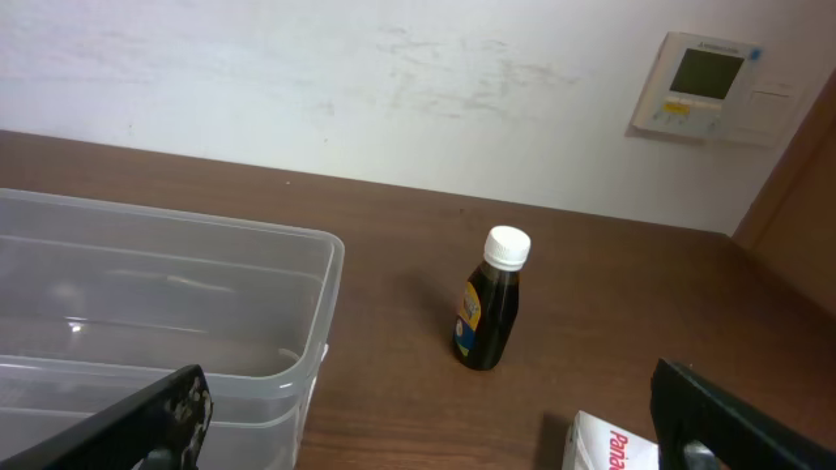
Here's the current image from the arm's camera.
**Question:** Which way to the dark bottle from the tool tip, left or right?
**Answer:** right

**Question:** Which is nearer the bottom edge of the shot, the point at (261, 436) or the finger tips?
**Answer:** the point at (261, 436)

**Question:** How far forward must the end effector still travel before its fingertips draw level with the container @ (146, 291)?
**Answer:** 7.1 inches

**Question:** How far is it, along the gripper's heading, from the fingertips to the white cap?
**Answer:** 7.6 inches

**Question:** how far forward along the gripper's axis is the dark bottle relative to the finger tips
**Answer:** 7.5 inches

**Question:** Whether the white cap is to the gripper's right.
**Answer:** yes

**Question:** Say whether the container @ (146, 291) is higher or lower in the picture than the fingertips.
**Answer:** higher

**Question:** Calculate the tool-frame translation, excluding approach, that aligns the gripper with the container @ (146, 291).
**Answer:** left by 7.5 inches, down by 3.5 inches

